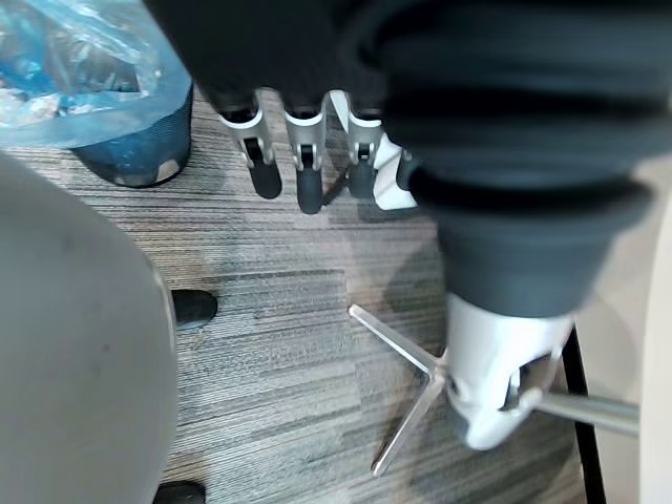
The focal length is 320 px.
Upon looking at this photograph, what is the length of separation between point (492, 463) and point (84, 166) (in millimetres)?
1004

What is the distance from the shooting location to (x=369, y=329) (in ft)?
2.209

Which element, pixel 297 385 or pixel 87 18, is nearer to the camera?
pixel 87 18

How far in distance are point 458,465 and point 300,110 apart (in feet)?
2.663

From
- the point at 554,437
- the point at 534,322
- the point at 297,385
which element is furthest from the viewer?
the point at 554,437

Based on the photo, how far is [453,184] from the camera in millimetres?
62

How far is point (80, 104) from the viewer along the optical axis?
0.295 meters

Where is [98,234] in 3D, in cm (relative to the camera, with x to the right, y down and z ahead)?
(-11.1, -1.2, 14.2)

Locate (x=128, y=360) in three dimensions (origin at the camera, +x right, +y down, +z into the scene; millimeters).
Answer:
(-92, 42, 134)

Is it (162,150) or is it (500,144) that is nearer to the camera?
(500,144)

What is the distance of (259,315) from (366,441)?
0.328 meters

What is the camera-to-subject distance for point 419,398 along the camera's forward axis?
25.20 inches

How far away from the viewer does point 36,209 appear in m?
0.117

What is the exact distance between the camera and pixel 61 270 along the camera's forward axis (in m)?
0.117

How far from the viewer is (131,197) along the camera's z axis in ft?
1.766

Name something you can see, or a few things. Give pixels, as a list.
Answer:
- blue bag (74,63)

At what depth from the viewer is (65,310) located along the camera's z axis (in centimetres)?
11.4

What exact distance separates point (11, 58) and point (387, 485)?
815 millimetres
